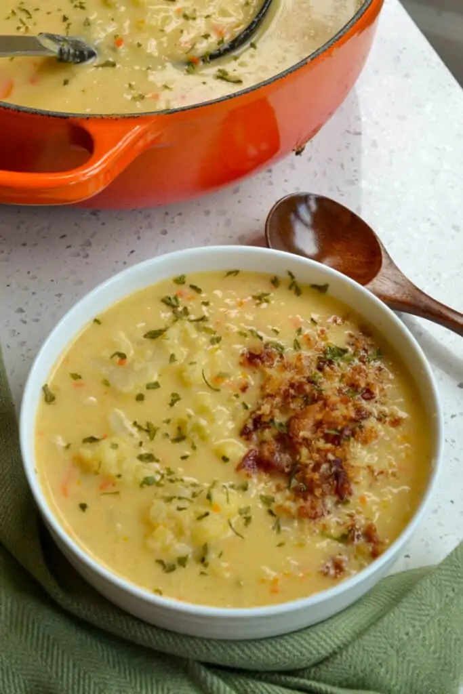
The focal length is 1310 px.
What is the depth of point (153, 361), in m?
0.525
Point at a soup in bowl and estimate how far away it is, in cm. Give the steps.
Location: (232, 441)
Opposite edges: (21, 427), (437, 452)
Size in the image = √((437 − 21)² + (452 − 427)²) = 417 px
Physical size ≈ 16.0 cm
Distance from the camera = focal length × physical size / size in the image = 1310 × 16.0 / 417 = 50.3 cm
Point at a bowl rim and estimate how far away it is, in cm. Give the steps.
Location: (190, 606)
Opposite edges: (19, 425), (439, 453)
Size in the image = √((439 − 19)² + (453 − 425)²) = 421 px
Physical size ≈ 15.6 cm
Distance from the camera = focal length × physical size / size in the image = 1310 × 15.6 / 421 = 48.5 cm
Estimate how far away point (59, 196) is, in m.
0.517
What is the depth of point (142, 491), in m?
0.490
